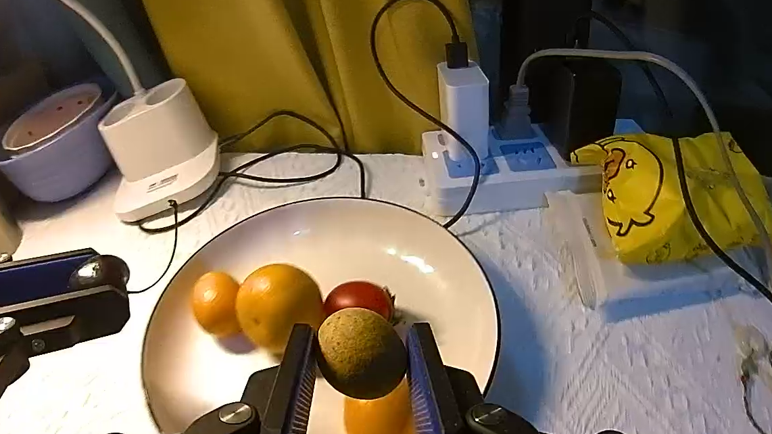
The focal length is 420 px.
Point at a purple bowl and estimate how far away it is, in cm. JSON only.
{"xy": [62, 166], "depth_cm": 30.4}
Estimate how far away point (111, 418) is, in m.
0.187
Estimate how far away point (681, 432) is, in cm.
13.8
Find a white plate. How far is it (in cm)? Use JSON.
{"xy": [340, 239], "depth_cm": 24.9}
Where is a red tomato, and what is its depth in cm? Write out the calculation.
Position in the image: (351, 295)
Endpoints: (326, 296), (393, 302)
Size in pixels = sqrt((393 - 326)^2 + (302 - 296)^2) = 67 px
Physical size ≈ 3.2 cm
Distance from the camera = focal length * physical size / size in pixels = 420 * 3.2 / 67 = 20.1 cm
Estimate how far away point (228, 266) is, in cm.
24.1
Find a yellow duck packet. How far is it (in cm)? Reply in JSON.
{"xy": [648, 224], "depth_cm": 18.1}
